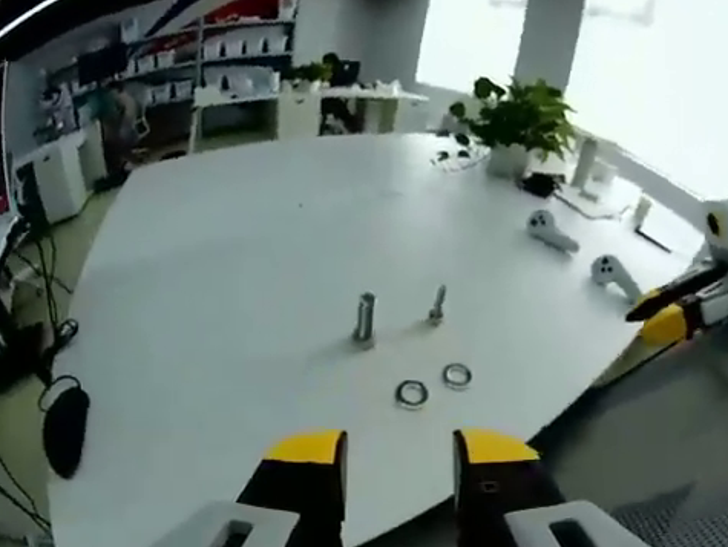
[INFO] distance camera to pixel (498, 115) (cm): 87
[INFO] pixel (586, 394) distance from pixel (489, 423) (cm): 15
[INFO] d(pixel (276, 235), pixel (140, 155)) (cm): 429
